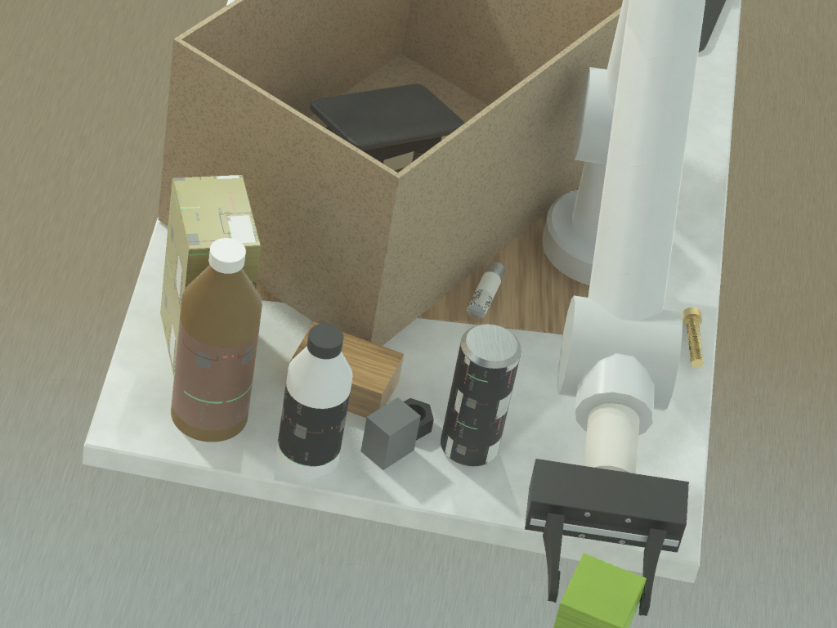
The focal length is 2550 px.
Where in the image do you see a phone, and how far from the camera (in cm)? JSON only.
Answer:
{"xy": [387, 116], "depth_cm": 247.6}

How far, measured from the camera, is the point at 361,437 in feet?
7.473

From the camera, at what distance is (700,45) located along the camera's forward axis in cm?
274.8

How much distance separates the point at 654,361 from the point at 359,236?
0.290 m

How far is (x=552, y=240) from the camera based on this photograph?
245.6 centimetres

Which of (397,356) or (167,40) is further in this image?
(167,40)

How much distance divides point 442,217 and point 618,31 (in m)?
0.232

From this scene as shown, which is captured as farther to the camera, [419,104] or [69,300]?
[69,300]

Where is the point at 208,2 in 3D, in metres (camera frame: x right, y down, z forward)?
(-0.348, -0.514, 4.211)

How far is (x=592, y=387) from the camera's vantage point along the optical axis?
2.170m

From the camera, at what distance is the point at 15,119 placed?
3.935 m

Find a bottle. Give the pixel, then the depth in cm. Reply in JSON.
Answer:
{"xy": [217, 347], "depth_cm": 216.7}

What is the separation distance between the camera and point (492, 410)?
2.216m

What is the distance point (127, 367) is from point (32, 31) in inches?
74.71

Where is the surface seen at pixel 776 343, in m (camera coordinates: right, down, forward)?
(0.535, 0.045, 3.803)

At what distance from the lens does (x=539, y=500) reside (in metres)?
2.093

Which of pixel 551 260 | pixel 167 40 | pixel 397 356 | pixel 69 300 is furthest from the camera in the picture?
pixel 167 40

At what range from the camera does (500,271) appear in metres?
2.432

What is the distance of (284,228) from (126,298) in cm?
139.0
